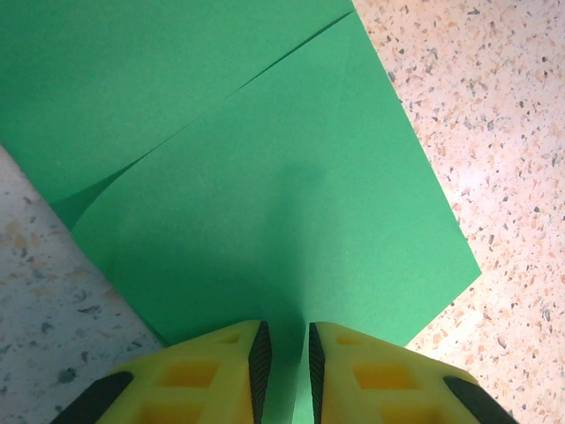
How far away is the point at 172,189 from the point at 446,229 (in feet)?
0.29

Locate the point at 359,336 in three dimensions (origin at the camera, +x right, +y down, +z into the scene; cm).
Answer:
(1.8, 2.8, 7.8)

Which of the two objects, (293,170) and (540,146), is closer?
(293,170)

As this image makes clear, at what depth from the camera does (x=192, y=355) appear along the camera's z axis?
70 millimetres

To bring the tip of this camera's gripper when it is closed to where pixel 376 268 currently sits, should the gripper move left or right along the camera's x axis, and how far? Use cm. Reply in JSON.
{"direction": "right", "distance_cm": 2.8}

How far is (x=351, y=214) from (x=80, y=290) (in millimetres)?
73

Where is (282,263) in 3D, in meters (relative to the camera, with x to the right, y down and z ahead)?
(0.000, 0.014, 0.094)

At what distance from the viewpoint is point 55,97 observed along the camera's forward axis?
0.07 metres

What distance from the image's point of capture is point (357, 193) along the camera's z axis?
10.2 centimetres

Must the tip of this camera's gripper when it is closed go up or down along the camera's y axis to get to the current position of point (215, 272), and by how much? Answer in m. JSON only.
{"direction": "up", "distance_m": 0.019}

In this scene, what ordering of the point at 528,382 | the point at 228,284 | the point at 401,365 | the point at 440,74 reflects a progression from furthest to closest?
the point at 528,382
the point at 440,74
the point at 228,284
the point at 401,365

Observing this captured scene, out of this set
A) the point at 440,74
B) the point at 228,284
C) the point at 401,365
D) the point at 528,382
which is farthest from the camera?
the point at 528,382

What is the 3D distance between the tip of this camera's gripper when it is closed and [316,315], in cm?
1.1

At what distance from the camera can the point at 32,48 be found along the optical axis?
2.84 inches

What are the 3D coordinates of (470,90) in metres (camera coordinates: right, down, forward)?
(0.064, -0.041, 0.116)

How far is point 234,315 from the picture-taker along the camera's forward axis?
0.09 metres

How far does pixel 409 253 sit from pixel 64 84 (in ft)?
0.34

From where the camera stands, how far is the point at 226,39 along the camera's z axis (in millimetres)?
86

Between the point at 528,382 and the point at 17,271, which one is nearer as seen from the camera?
the point at 17,271

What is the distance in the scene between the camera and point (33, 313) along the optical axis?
2.95 inches

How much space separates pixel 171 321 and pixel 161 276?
0.01m

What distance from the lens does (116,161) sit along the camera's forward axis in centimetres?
7.9

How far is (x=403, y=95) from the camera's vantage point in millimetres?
106

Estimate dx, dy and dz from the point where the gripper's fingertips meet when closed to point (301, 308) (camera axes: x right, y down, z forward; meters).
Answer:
(0.004, -0.007, 0.004)

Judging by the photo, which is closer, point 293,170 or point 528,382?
point 293,170

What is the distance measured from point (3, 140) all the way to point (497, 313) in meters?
0.16
